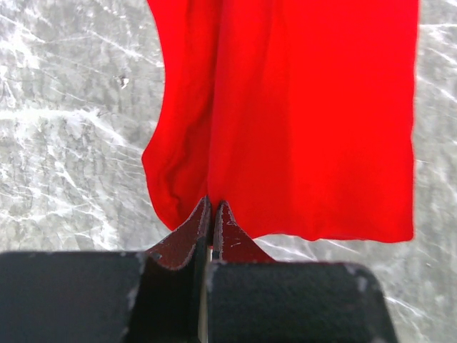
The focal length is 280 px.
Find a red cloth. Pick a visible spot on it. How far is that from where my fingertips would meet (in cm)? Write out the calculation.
Where the fingertips would meet: at (216, 206), depth ~ 14.9 cm
Red cloth: at (286, 121), depth ~ 23.9 cm
Ahead = object depth - fingertip depth = 23.9 - 14.9 = 9.0 cm
Right of the fingertips ~ 5.7 cm
Down from the fingertips ~ -6.2 cm
Straight-line distance = sqrt(ahead**2 + right**2 + down**2) = sqrt(9.0**2 + 5.7**2 + (-6.2)**2) = 12.3 cm
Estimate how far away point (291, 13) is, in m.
0.23
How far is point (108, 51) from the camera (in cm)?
24.5
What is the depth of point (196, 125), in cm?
24.0
